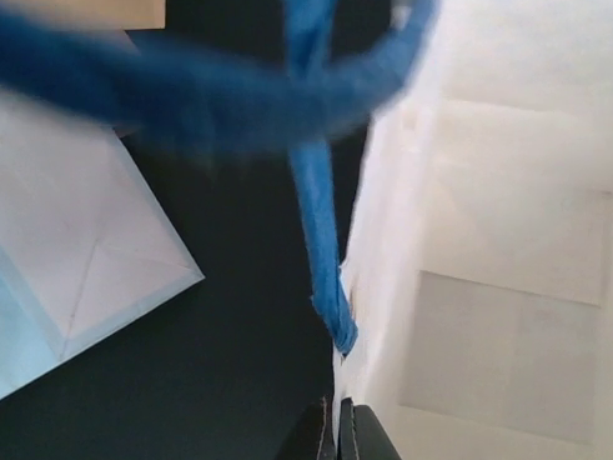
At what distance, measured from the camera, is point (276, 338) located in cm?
34.8

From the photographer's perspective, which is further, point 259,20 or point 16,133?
point 259,20

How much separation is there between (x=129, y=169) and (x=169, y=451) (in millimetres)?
194

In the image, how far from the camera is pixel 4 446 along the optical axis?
318 millimetres

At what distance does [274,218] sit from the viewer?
1.234 ft

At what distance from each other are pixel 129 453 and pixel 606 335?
332 mm

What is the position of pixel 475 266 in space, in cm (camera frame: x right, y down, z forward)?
(12.3, 2.7, 35.0)

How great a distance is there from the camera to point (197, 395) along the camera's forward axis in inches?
13.13

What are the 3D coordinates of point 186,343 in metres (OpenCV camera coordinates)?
(-0.084, 0.079, 0.344)

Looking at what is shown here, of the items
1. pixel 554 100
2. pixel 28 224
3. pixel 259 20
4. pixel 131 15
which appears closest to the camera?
pixel 554 100

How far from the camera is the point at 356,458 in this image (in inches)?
2.62

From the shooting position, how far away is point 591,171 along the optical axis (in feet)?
1.07

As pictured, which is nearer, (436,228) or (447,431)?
(447,431)

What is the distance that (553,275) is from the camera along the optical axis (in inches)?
13.48

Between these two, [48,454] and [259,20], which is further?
[259,20]

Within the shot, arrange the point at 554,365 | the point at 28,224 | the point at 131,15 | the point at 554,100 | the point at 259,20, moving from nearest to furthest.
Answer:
the point at 554,100
the point at 28,224
the point at 554,365
the point at 131,15
the point at 259,20

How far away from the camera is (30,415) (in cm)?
32.5

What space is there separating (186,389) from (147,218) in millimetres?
121

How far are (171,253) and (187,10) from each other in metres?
0.22

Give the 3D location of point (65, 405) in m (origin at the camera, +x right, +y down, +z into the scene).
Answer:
(-0.161, 0.117, 0.328)

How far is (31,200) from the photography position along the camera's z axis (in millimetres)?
308

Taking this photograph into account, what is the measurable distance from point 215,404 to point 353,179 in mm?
196

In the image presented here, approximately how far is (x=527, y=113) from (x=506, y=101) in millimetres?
16
